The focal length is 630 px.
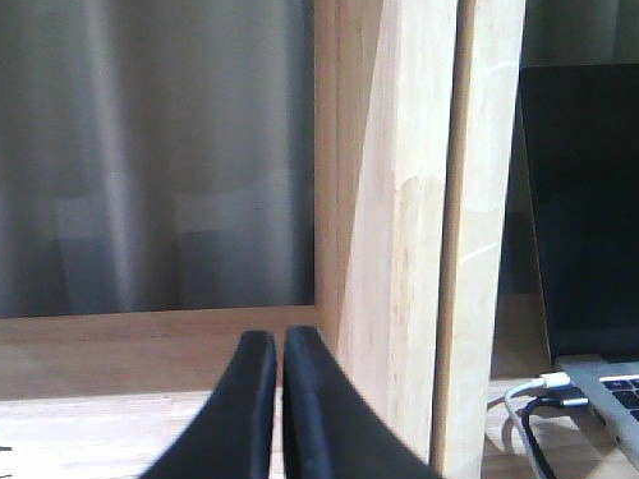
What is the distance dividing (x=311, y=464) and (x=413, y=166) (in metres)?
0.160

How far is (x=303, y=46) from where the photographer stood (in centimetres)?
54.9

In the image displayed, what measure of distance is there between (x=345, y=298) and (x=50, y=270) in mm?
353

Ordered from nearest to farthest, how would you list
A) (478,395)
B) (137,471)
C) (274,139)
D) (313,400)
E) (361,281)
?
(313,400) < (478,395) < (361,281) < (137,471) < (274,139)

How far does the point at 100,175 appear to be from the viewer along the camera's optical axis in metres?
0.576

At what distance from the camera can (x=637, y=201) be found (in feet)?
1.603

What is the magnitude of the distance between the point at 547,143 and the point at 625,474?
232mm

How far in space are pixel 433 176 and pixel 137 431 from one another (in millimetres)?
277

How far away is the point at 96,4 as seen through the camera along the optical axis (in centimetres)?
52.2

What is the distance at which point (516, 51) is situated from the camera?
216 mm

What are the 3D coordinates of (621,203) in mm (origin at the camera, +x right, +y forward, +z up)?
(224, 487, 27)

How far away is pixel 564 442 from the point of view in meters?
0.405

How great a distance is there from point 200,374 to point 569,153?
32.0 cm

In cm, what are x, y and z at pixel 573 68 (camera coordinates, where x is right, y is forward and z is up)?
(19.3, 49.5, 13.2)

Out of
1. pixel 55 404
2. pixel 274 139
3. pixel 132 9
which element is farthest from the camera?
pixel 274 139

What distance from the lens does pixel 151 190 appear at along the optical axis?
587 mm

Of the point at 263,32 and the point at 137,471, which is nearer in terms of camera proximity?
the point at 137,471

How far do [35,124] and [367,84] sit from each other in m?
0.392

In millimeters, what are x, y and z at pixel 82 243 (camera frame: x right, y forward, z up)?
(-227, 592, -4)

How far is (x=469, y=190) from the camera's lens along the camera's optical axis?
232mm

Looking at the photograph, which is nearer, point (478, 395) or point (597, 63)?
point (478, 395)

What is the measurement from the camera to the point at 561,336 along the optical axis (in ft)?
1.550

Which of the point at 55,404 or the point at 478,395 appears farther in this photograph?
the point at 55,404
